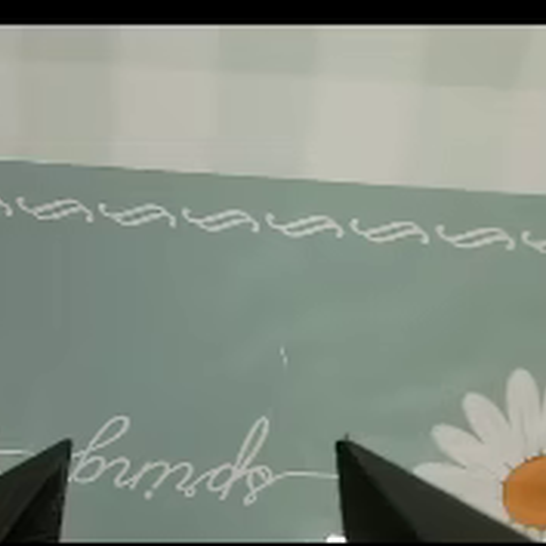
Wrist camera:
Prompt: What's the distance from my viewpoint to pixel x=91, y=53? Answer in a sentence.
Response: From the lens, pixel x=91, y=53 is about 0.300 metres away.

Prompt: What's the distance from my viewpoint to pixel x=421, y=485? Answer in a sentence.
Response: From the lens, pixel x=421, y=485 is about 0.162 metres away.

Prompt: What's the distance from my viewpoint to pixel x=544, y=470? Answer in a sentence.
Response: From the lens, pixel x=544, y=470 is about 0.337 metres away.

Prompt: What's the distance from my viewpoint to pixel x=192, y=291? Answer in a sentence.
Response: From the lens, pixel x=192, y=291 is about 0.322 metres away.

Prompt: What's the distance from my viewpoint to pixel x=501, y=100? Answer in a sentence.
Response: From the lens, pixel x=501, y=100 is about 0.310 metres away.

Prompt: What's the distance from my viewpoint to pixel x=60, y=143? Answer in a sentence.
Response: From the lens, pixel x=60, y=143 is about 0.308 metres away.

